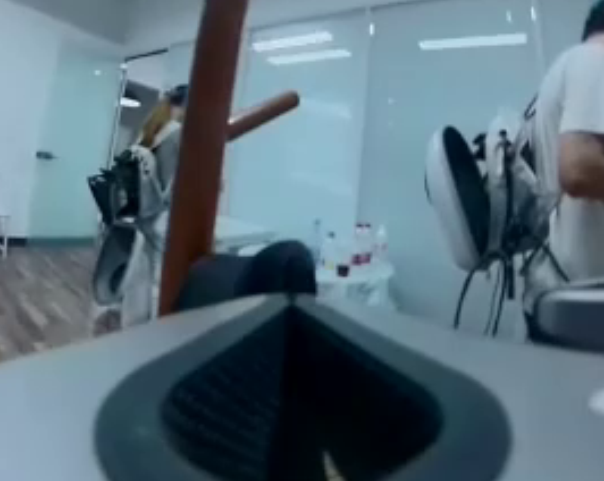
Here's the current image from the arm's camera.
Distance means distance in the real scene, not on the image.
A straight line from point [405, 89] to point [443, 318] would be 1.55 meters long.
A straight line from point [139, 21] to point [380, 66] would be 3.34 meters long.
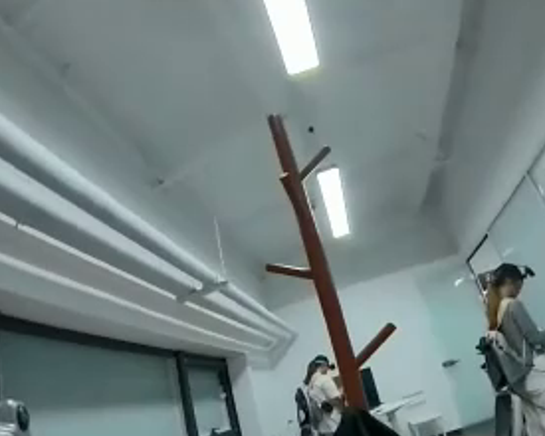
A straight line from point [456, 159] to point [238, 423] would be 4.53 meters long.
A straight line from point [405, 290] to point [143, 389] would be 3.87 meters long.
